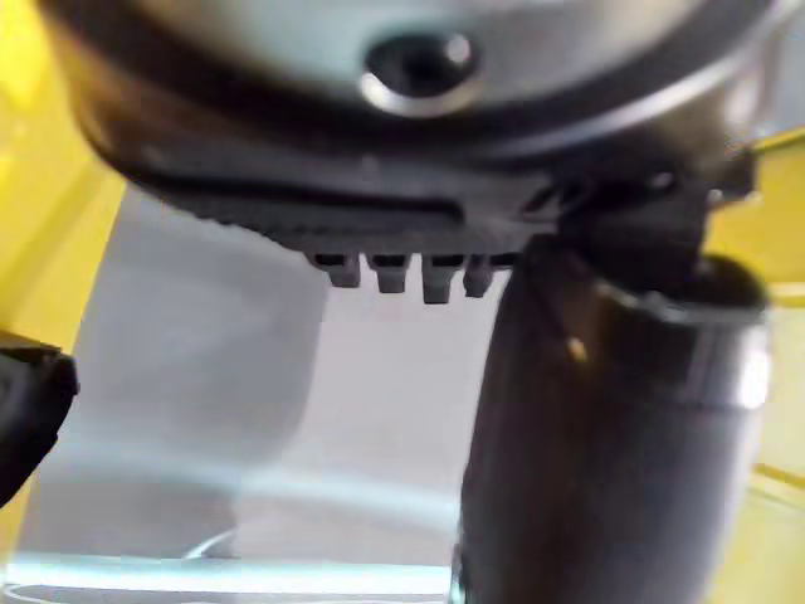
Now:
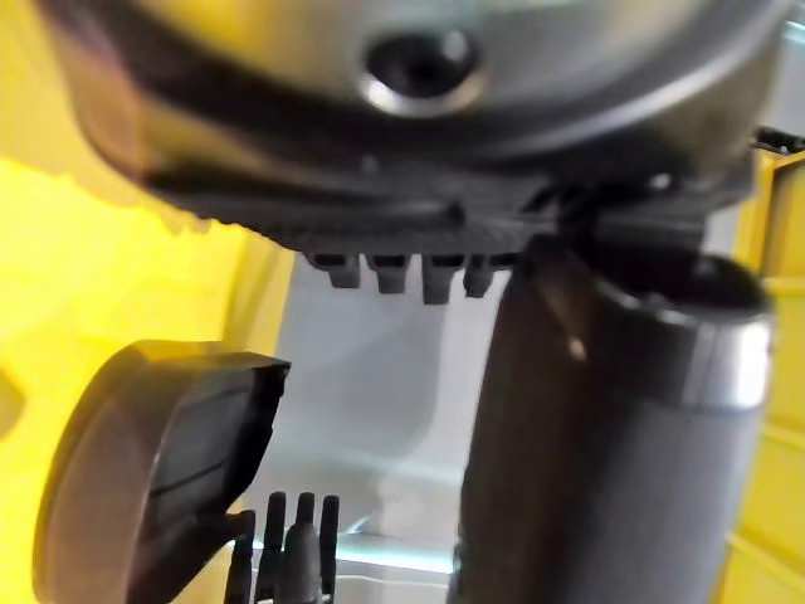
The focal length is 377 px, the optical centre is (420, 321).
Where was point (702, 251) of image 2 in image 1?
on the gripper
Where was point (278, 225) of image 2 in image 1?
on the gripper
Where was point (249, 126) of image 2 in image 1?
on the gripper
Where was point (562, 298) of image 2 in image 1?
on the gripper
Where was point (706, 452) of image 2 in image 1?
moved
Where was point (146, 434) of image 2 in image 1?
out of view
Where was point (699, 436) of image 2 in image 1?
moved
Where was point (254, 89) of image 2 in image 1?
on the gripper
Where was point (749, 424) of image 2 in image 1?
on the gripper
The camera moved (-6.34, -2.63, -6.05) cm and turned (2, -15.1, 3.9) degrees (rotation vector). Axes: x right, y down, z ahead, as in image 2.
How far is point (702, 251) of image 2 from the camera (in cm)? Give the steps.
In image 1: it moves with the camera, so can't triangulate
Depth ≈ 5.0 cm
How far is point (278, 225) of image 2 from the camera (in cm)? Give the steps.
In image 1: it moves with the camera, so can't triangulate
Depth ≈ 6.7 cm
